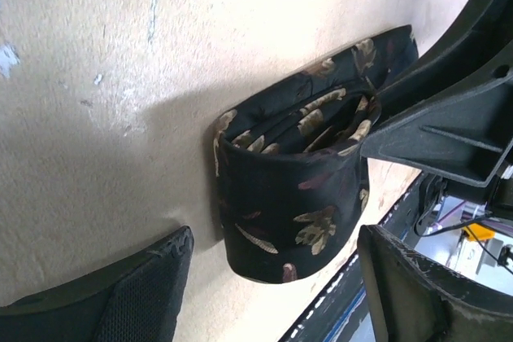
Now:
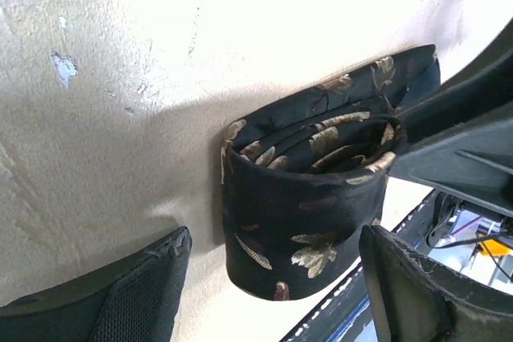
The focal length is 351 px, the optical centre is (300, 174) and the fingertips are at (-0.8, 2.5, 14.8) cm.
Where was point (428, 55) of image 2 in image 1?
[406, 36]
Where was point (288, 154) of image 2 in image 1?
[278, 141]
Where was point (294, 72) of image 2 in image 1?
[272, 58]
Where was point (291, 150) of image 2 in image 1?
[281, 137]
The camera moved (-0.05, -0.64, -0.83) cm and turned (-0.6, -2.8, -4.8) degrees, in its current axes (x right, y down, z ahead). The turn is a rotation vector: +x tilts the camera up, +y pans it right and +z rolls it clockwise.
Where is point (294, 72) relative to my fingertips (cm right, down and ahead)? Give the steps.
In image 1: (272, 58)
Lens distortion: small
With the camera's turn undone = (272, 58) rotated by (0.6, 2.8, 4.8) degrees = (299, 53)
Disparity in y = 53 - 72 = -19 px
Pixels from centre = 53 - 174 = -121 px
Depth = (focal length * move down - pixels from centre * move ahead) / disparity = (351 * (-0.64) - (-121) * (-0.83)) / (-19) = (-224.64 - 100.43) / (-19) = -325.07 / (-19) = 17.1 cm
Right of the camera = (x - centre x) * depth / focal length = (294 - 300) * 17.1 / 351 = -0.3 cm
Down from the camera = (y - centre y) * depth / focal length = (72 - 174) * 17.1 / 351 = -5.0 cm
From the fingertips = (right, down, depth) - fingertips = (-0.3, -5.0, 17.1) - (-0.8, 2.5, 14.8) = (0.5, -7.5, 2.3) cm
Between the fingers? no
